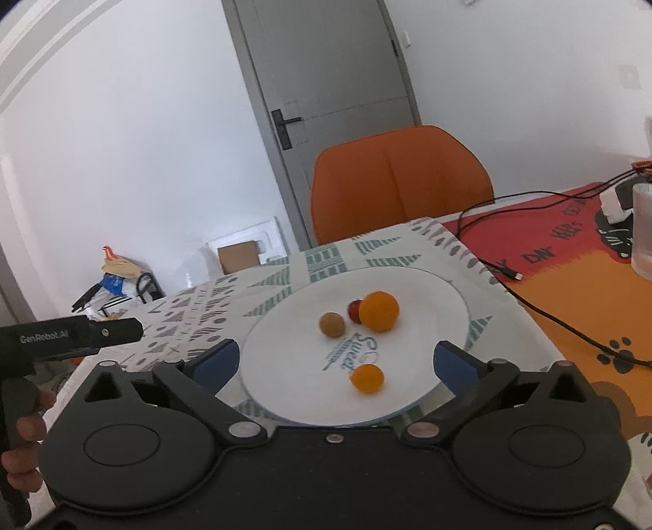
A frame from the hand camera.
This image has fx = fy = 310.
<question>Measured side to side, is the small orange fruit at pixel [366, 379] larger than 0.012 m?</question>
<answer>Yes</answer>
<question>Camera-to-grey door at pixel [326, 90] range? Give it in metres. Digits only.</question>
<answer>1.458</answer>
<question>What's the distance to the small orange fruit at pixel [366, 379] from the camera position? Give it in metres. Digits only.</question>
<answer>0.225</answer>
